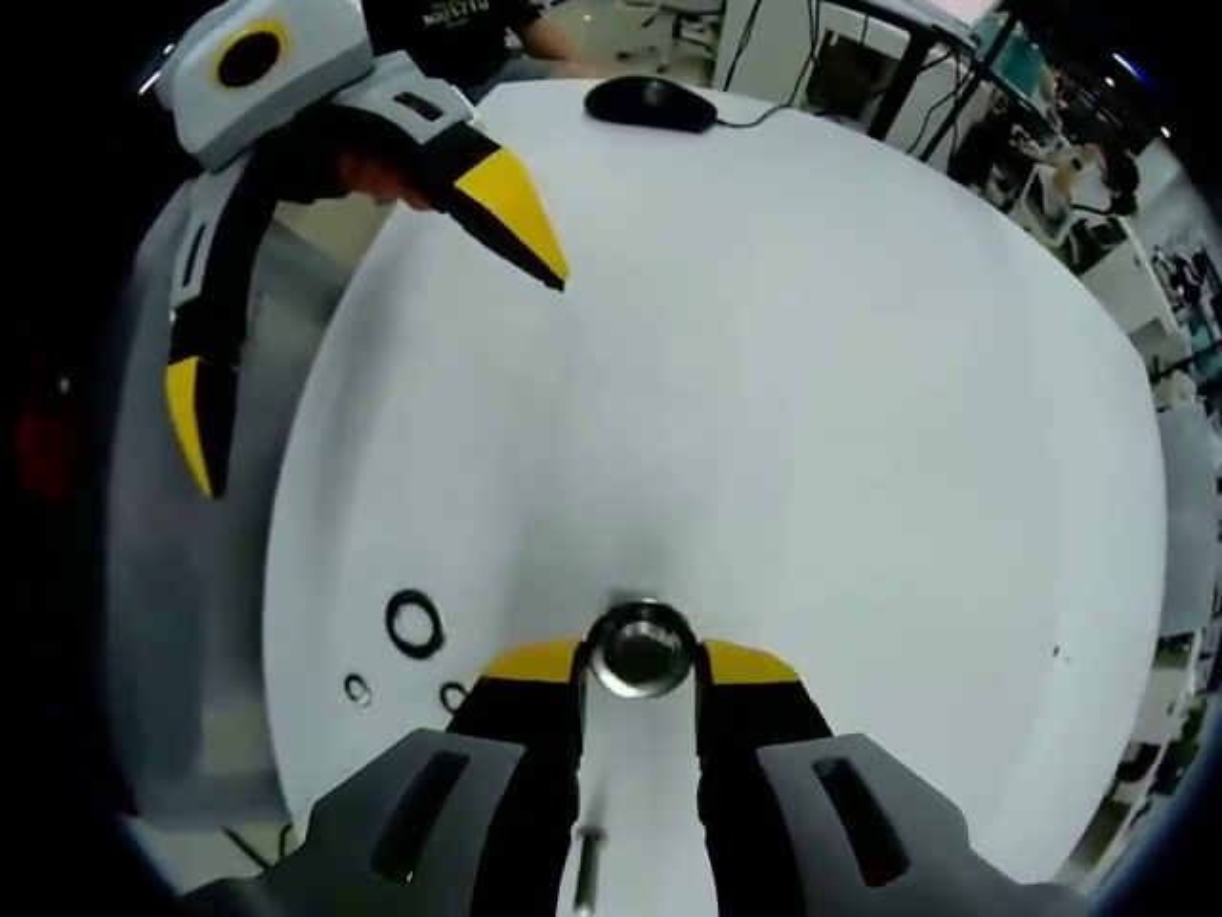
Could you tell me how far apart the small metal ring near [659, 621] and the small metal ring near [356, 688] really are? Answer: ~17.8 cm
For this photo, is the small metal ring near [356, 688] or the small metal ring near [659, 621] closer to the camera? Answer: the small metal ring near [659, 621]
